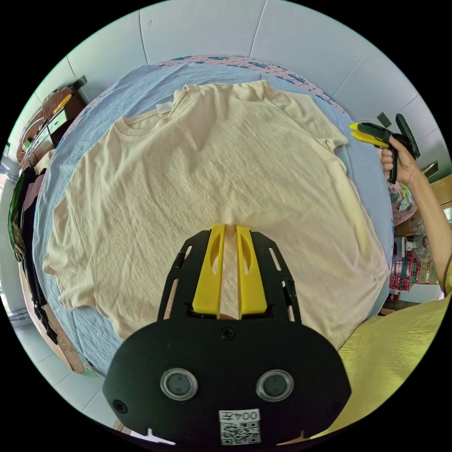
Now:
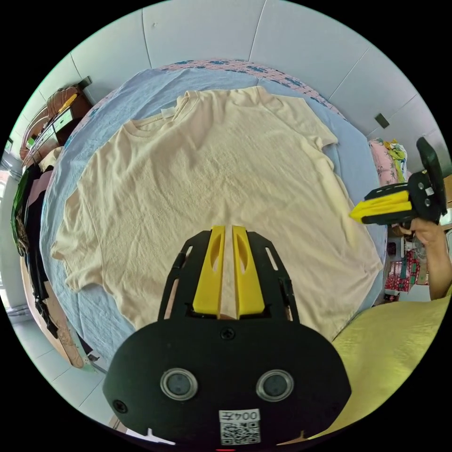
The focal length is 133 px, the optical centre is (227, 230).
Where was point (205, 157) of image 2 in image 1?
[208, 158]
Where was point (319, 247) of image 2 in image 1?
[334, 260]
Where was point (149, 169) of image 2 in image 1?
[140, 173]
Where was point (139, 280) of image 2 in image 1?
[135, 305]
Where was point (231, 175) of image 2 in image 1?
[239, 180]
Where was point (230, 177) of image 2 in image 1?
[237, 182]
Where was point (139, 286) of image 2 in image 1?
[136, 312]
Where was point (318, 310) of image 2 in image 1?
[329, 325]
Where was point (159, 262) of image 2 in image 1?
[157, 286]
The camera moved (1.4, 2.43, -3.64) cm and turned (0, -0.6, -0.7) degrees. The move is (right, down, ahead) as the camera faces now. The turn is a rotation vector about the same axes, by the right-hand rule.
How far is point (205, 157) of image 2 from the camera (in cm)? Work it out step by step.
In image 1: (208, 158)
Lens distortion: too large to triangulate
Depth by eye ≈ 23.1 cm
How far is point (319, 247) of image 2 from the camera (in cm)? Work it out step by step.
In image 1: (334, 260)
Lens distortion: too large to triangulate
Depth by eye ≈ 23.2 cm
